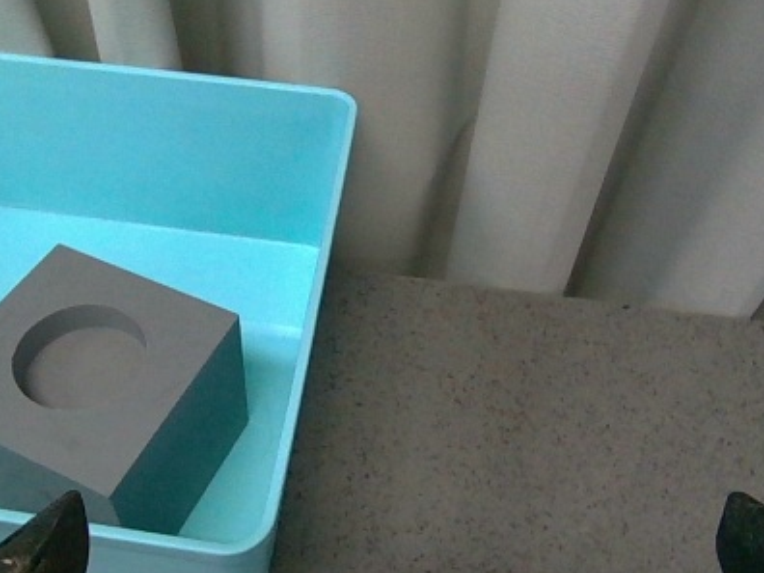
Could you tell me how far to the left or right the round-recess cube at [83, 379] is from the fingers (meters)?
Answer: left: 0.10 meters
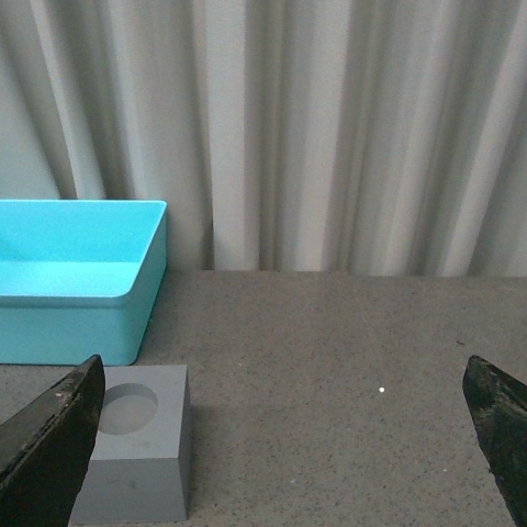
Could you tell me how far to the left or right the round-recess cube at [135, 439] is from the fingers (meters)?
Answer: left: 0.08 meters
